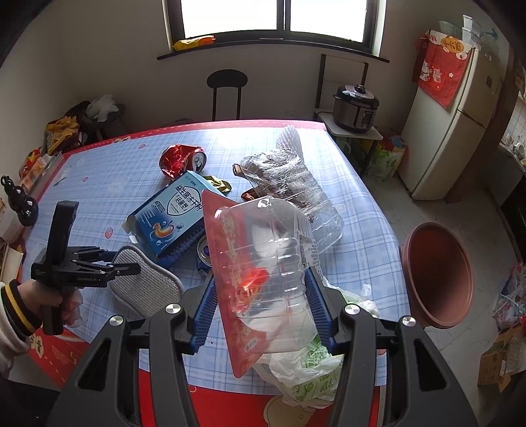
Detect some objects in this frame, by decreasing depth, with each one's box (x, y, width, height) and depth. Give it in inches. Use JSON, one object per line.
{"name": "white plastic bag", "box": [367, 150, 37, 30], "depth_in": 51.4}
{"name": "electric pressure cooker", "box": [333, 85, 46, 48], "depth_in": 36.9}
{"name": "black chair", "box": [207, 69, 41, 52], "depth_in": 36.5}
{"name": "crushed red can", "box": [159, 145, 47, 34], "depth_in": 16.3}
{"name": "blue cardboard box", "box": [122, 171, 99, 97], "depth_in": 11.7}
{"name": "blue can", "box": [196, 236, 16, 42], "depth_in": 11.1}

